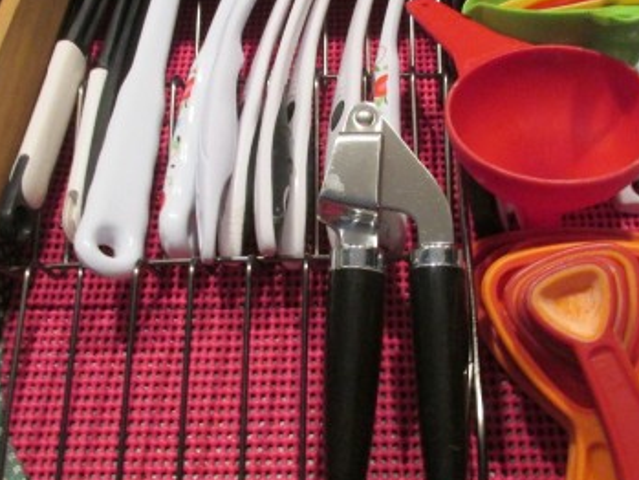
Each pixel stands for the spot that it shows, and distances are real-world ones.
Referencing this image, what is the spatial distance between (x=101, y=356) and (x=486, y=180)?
0.26 m

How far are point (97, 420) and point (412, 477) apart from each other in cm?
19

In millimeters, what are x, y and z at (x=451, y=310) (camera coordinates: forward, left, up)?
(426, -69, -37)

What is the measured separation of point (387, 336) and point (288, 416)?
0.08 meters

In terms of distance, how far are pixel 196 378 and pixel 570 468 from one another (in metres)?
0.22

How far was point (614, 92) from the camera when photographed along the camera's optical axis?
0.50m

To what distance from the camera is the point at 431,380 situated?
0.42 meters

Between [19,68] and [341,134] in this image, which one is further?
[19,68]

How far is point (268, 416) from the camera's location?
48cm

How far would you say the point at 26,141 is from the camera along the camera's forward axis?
54cm

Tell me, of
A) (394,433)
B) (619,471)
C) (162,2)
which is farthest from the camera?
(162,2)

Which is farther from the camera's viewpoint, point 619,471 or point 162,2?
point 162,2

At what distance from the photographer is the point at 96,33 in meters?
0.63

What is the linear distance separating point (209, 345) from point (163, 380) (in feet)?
0.11

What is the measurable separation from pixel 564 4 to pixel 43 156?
0.36m

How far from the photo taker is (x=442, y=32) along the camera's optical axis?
54 centimetres

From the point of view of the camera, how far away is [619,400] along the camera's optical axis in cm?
40

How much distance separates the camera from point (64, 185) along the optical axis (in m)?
0.58

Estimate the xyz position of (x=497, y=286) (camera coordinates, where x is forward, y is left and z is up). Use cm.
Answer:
(47, -10, -3)

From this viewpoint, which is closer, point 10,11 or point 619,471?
point 619,471

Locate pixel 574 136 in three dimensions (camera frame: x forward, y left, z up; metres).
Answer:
(0.51, -0.16, 0.06)

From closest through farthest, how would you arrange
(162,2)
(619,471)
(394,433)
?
(619,471) → (394,433) → (162,2)

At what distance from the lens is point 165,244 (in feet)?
1.61
